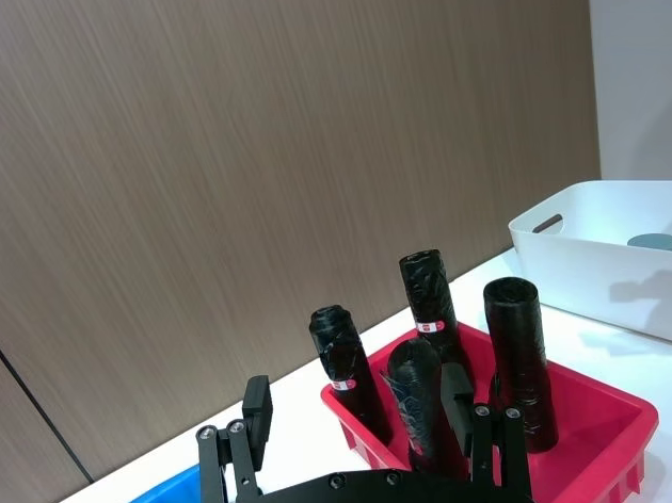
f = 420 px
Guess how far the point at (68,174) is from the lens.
44.8 cm
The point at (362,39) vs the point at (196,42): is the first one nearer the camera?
no
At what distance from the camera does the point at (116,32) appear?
44.1 cm
